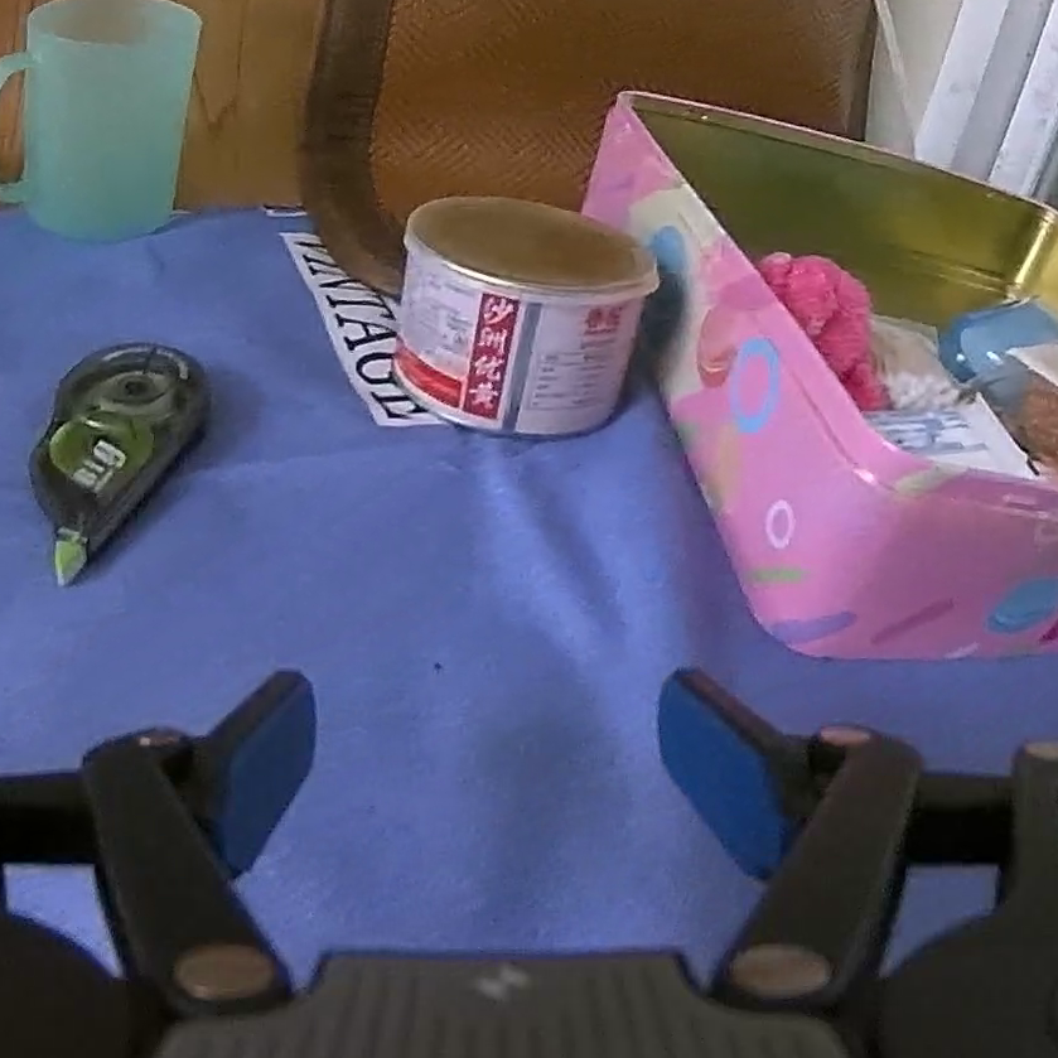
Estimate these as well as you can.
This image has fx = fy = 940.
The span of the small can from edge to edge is 7.7 cm.
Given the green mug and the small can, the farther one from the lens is the green mug.
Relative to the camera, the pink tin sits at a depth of 22.4 cm.
